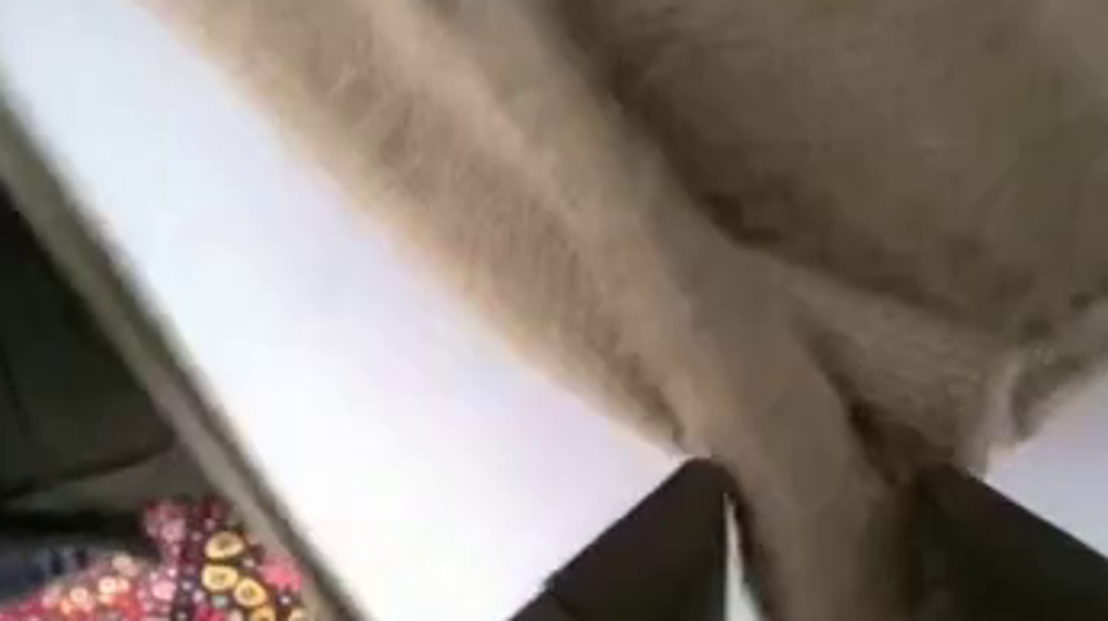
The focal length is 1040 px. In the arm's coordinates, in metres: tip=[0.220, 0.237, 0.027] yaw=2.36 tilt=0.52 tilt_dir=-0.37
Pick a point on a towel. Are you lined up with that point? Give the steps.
Towel: pixel (814, 504)
Spot straight below the gripper: (814, 506)
Error right in the image ≈ 0.001 m
Error up in the image ≈ 0.001 m
Image right, in the arm's axes = (cos(yaw), sin(yaw)) = (cos(2.36), sin(2.36)) = (-0.710, 0.704)
Image up, in the arm's axes = (-sin(yaw), cos(yaw)) = (-0.704, -0.710)
Move = error right × image right + error up × image up = 0.001 × (-0.710, 0.704) + 0.001 × (-0.704, -0.710) = (-0.001, 0.000) m
Goal = tip + move = (0.220, 0.237) + (-0.001, 0.000) = (0.219, 0.237) m
Length of the move = √((-0.001)² + 0.000²) = 0.001 m
Lined up (within 0.02 m)? 0.001 < 0.02, so yes
